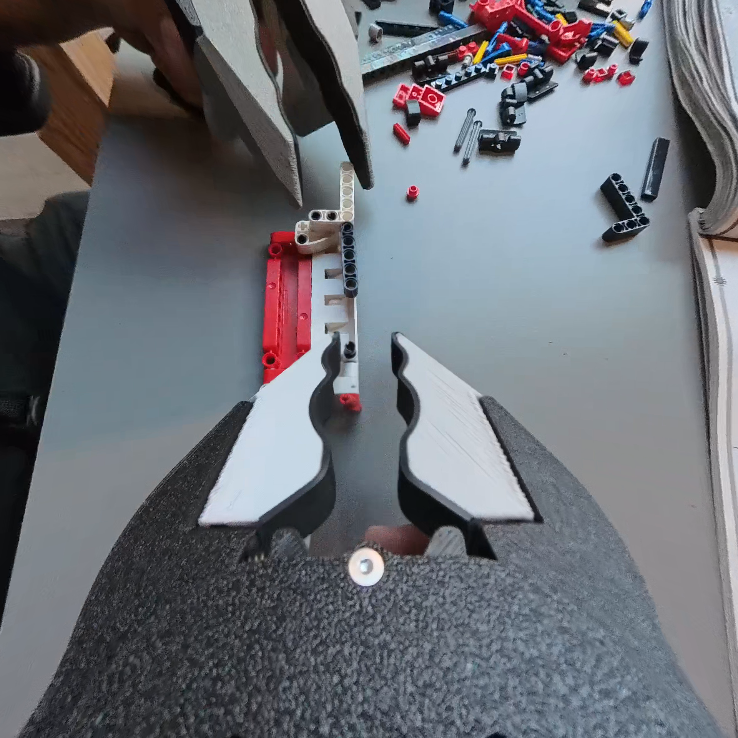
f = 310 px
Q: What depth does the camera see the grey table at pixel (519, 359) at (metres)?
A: 0.164 m.
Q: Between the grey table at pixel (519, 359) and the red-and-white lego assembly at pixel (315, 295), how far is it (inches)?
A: 4.4 in.
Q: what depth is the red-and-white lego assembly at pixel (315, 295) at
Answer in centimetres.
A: 16.4 cm.
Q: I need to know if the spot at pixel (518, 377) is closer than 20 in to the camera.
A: Yes.
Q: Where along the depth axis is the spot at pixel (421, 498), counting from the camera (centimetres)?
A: 7.0 cm.
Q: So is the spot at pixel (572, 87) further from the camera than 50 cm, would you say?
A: No.
